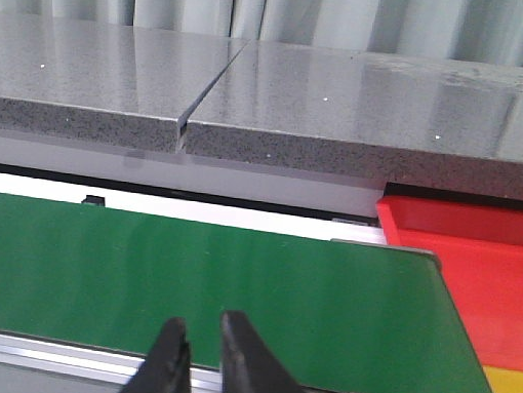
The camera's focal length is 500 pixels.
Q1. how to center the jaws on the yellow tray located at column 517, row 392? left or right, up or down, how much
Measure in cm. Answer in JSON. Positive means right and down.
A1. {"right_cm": 20.2, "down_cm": 15.2}

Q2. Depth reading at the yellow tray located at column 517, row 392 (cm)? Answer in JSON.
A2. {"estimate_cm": 33.0}

